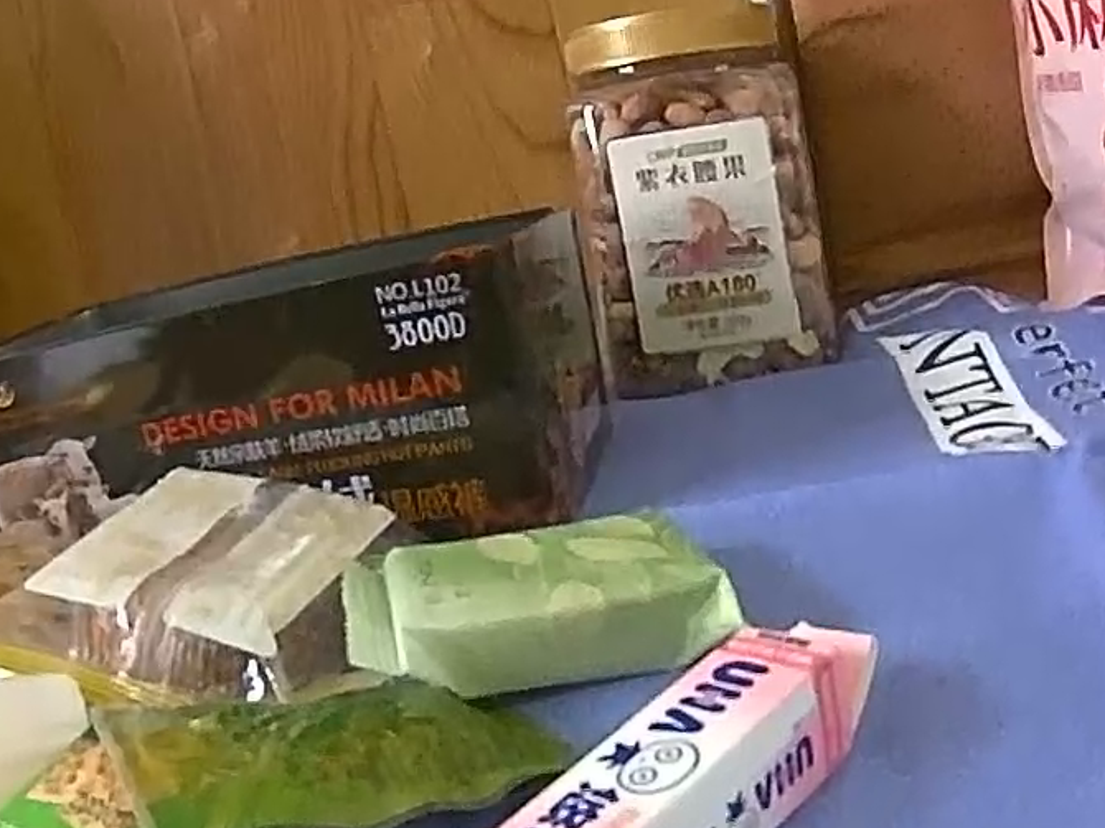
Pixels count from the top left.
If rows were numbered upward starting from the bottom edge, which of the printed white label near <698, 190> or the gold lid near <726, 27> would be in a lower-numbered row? The printed white label.
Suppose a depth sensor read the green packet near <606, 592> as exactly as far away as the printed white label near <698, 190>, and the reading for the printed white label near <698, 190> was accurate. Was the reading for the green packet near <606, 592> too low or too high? Too high.
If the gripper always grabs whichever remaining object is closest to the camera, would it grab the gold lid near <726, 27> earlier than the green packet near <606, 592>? No.
